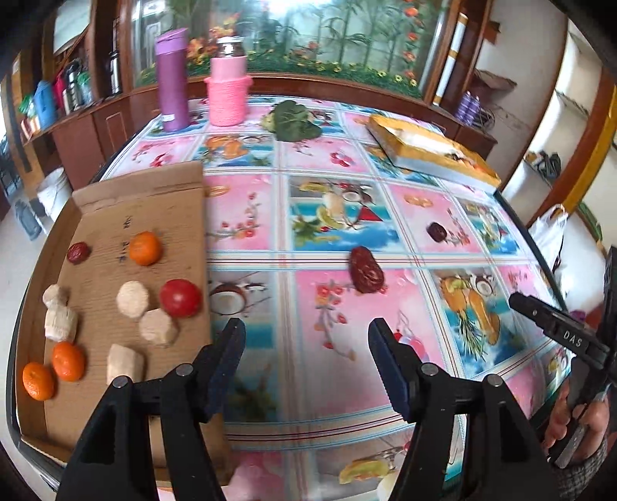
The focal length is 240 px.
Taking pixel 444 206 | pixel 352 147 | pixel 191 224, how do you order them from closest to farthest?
1. pixel 191 224
2. pixel 444 206
3. pixel 352 147

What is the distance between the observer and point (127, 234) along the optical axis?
20.2 cm

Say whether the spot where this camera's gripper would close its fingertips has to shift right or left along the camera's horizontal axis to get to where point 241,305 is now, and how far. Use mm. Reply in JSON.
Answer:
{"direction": "left", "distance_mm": 53}

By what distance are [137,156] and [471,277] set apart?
0.542m

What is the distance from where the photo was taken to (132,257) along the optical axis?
0.169 metres

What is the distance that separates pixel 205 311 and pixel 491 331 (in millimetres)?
279

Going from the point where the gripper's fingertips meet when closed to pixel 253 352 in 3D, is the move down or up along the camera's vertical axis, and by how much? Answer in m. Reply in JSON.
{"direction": "down", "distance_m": 0.034}

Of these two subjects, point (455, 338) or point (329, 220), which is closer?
point (455, 338)

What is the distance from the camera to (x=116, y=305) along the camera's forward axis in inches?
6.08

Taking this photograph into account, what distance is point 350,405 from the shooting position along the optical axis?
5.71 inches

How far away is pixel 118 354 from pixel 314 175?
0.975 feet

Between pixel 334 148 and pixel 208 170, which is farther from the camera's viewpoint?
pixel 334 148

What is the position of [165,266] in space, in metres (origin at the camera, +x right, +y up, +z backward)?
(-0.129, -0.007, -0.188)

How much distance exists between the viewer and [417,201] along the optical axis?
313mm

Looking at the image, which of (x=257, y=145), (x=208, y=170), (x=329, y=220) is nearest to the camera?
(x=329, y=220)

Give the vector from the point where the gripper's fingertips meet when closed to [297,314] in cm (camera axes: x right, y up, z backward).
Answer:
(-0.8, -0.9, -5.5)

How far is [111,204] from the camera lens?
0.224 m

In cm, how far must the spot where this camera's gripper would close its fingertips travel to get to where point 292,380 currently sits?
5.7

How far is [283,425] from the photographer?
0.131 meters

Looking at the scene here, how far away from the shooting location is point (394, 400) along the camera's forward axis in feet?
0.232

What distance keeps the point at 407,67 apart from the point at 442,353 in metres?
1.564

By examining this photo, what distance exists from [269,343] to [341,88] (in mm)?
1313

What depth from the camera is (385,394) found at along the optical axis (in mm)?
152

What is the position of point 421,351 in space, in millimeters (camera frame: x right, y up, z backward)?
(98, -79, -177)

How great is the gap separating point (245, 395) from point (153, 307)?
0.328ft

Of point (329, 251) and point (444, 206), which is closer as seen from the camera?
point (329, 251)

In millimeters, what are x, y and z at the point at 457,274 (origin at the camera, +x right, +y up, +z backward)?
(177, -17, -239)
